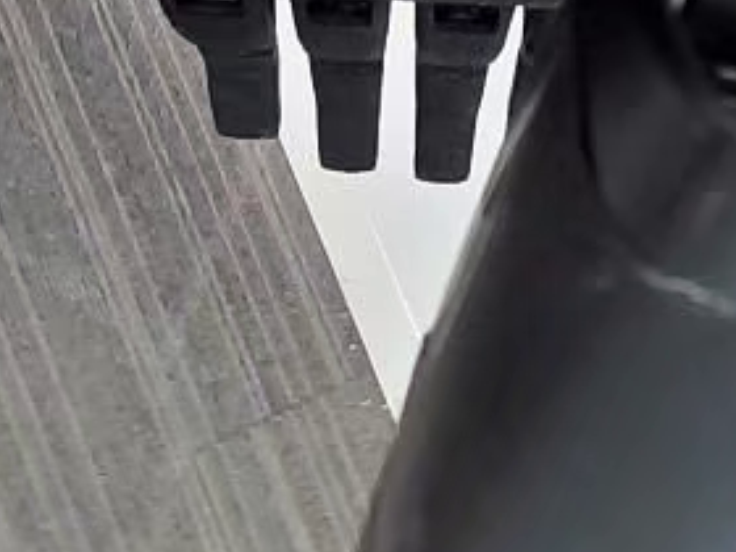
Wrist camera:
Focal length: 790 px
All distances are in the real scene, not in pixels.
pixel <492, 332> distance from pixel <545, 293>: 7 mm
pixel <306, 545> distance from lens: 636 mm
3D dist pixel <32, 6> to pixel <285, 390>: 357 mm
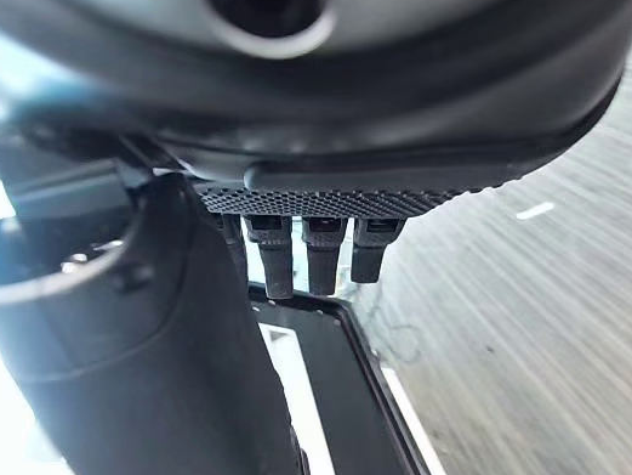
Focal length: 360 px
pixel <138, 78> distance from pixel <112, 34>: 5 mm
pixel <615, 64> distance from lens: 55 mm
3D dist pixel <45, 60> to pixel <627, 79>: 976 mm
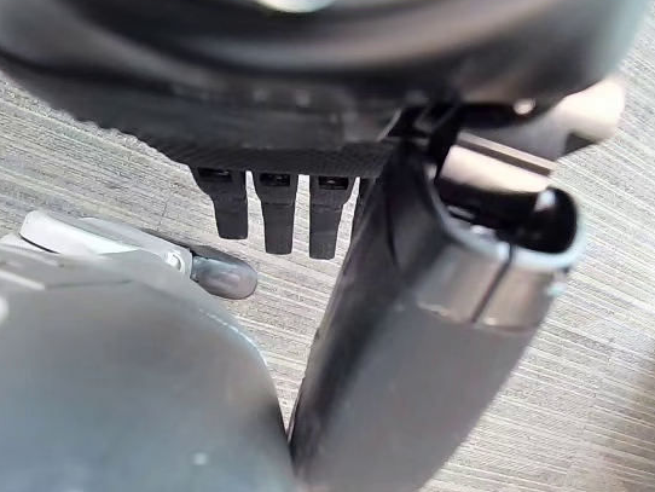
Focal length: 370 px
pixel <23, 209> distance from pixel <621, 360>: 1175 mm
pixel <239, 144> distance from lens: 77 mm
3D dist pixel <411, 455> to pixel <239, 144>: 73 mm
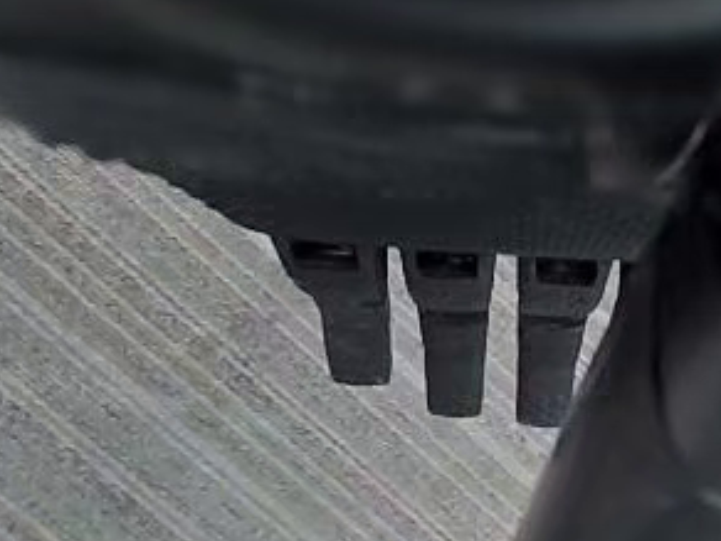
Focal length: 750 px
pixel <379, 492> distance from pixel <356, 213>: 552 mm
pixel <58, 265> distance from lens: 656 mm
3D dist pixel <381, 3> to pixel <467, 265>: 70 mm
